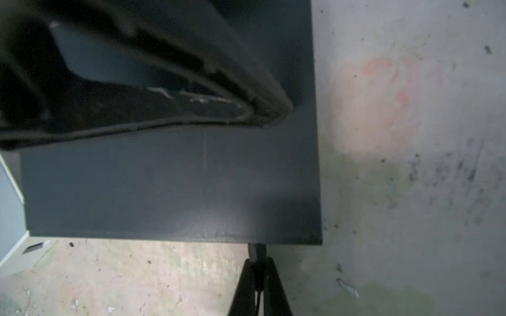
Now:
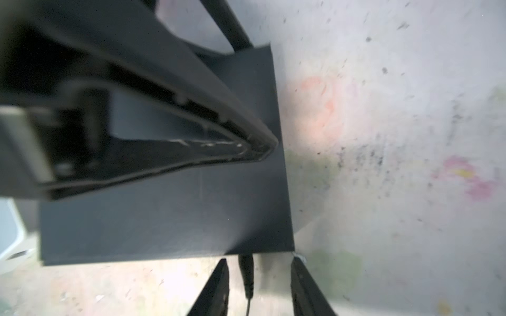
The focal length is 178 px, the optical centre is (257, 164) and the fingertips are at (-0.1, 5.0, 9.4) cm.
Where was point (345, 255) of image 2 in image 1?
[412, 293]
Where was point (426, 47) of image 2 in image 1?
out of view
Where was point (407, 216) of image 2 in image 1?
[503, 251]
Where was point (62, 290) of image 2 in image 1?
[72, 296]
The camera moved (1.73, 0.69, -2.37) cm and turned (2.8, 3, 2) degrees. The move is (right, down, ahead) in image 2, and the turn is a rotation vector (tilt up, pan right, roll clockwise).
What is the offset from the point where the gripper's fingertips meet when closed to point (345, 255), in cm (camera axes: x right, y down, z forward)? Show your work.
Match in image 1: (412, 293)
Lens distortion: small
Corrected for the turn = (412, 293) rotated by (-2.8, -3, -2) degrees = (406, 295)
Parallax in x = 406 - 345 = 61 px
Pixels from centre = 406 - 257 = 149 px
Depth = (focal length · move right - pixels from centre · move ahead) / parallax = (178 · 1.73 - 149 · (-2.37)) / 61 = (307.94 - (-353.13)) / 61 = 661.07 / 61 = 10.8 cm
Right of the camera ≈ 5.4 cm
Down from the camera ≈ 5.1 cm
Offset = (right, down, depth) - fingertips = (5.4, 5.1, 10.8) - (-0.1, 5.0, 9.4) = (5.5, 0.1, 1.4) cm
Between the fingers? no
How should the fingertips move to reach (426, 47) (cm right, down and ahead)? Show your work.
Match in image 1: out of view, so can't triangulate
Estimated depth ≈ 10.7 cm
Right of the camera ≈ 10.2 cm
Down from the camera ≈ -6.7 cm
Offset = (right, down, depth) - fingertips = (10.2, -6.7, 10.7) - (-0.1, 5.0, 9.4) = (10.3, -11.7, 1.3) cm
Between the fingers? no
